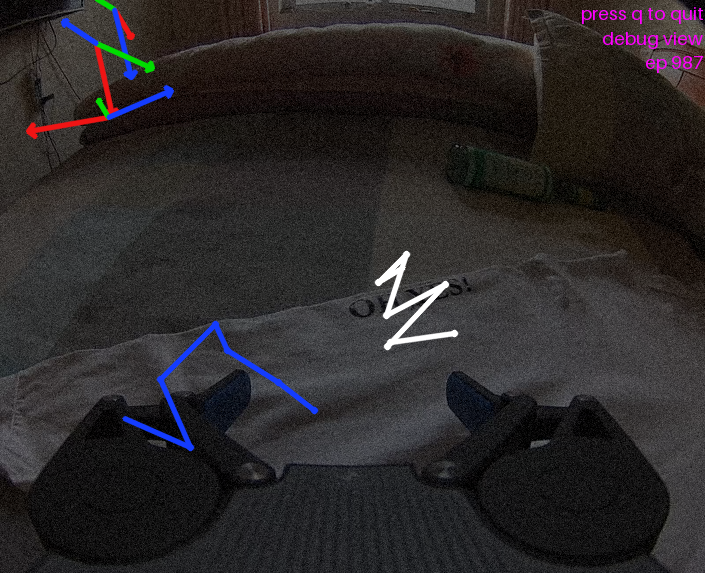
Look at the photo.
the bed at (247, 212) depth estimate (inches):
12
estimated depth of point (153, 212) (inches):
13
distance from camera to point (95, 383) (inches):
7
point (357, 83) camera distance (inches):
22
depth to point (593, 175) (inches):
14
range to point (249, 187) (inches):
14
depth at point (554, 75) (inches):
13
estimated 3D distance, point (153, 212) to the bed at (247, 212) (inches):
5
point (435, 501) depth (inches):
2
